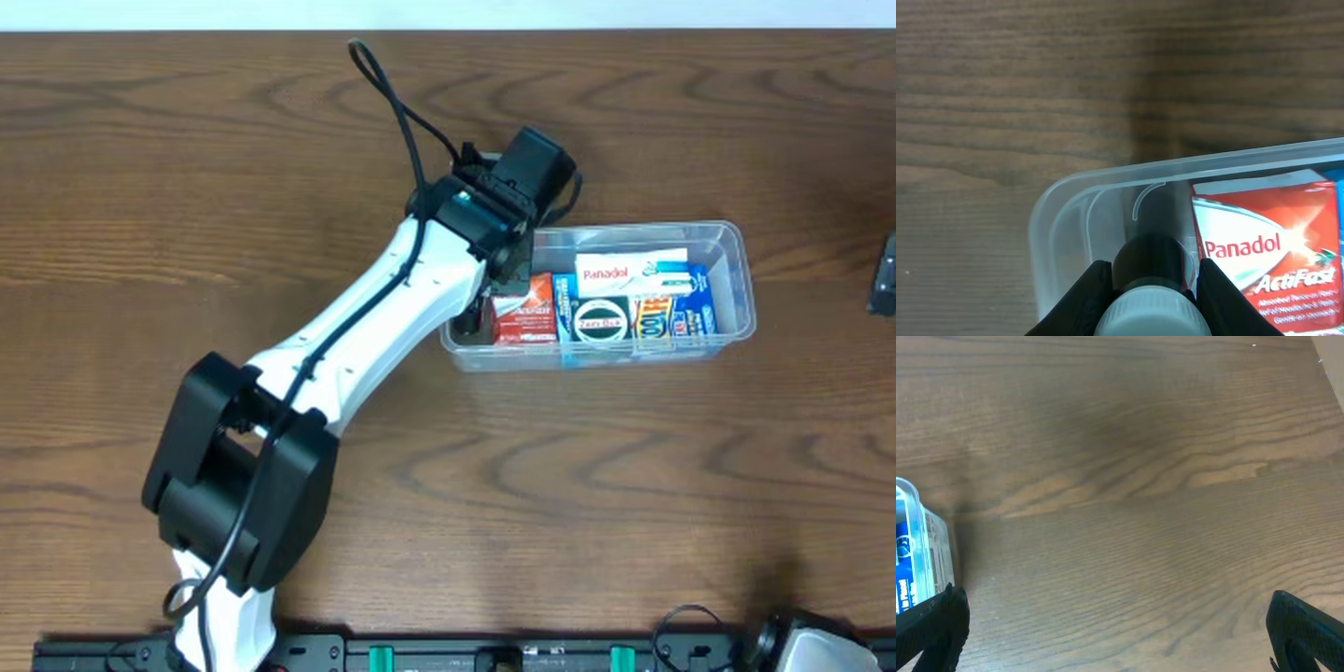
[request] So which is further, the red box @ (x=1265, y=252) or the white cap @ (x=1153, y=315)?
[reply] the red box
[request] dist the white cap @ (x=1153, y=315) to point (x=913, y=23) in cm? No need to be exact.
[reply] 23 cm
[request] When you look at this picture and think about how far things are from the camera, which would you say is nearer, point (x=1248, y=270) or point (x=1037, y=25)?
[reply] point (x=1248, y=270)
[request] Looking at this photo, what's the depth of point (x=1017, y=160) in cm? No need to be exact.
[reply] 20 cm
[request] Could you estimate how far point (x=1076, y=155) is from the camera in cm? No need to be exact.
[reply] 19 cm
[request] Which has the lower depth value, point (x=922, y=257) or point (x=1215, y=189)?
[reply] point (x=1215, y=189)
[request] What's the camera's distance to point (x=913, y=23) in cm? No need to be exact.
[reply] 20 cm
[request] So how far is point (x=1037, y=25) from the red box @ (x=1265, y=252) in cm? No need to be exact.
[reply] 18 cm
